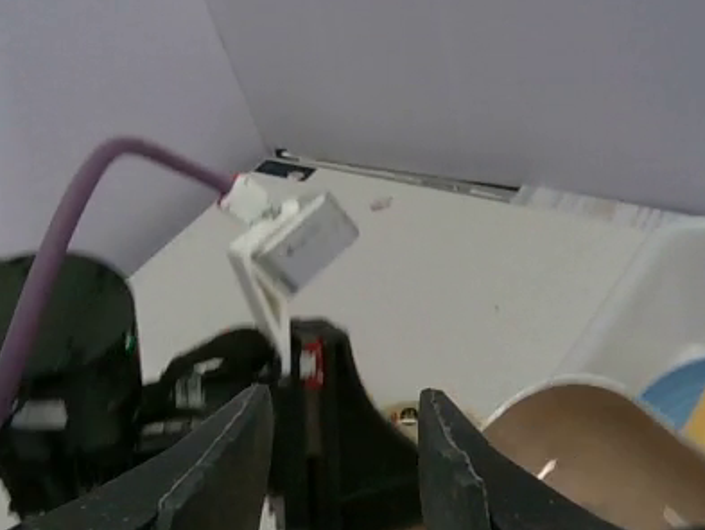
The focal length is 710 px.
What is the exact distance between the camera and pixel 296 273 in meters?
0.289

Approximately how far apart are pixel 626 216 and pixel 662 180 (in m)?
0.055

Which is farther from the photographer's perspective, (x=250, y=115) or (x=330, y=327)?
(x=250, y=115)

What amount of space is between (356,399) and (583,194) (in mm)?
641

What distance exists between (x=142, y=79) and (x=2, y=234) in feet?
0.918

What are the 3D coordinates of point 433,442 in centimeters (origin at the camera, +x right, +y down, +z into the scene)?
(1.3, 3.0, 11.4)

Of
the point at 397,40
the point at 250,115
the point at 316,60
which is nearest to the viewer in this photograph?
the point at 397,40

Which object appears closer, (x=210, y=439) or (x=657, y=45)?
(x=210, y=439)

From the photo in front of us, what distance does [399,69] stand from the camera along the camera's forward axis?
2.991ft

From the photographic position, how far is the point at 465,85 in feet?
2.840

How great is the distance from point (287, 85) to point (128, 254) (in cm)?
33.7

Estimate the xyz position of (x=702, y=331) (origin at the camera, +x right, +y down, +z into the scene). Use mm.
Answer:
(313, 59, 612)

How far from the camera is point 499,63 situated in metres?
0.817

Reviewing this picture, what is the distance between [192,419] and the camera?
293 mm

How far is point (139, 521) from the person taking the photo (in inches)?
2.98

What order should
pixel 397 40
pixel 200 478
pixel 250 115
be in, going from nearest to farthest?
1. pixel 200 478
2. pixel 397 40
3. pixel 250 115

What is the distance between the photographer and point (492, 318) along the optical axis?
2.401 feet

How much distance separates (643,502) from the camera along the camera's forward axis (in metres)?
0.296

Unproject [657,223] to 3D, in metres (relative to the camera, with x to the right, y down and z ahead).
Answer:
(0.342, -0.046, 0.782)

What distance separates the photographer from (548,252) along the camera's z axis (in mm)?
788

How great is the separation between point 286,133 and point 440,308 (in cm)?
48.2

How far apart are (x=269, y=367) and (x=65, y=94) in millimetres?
738

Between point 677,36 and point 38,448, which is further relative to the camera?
point 677,36
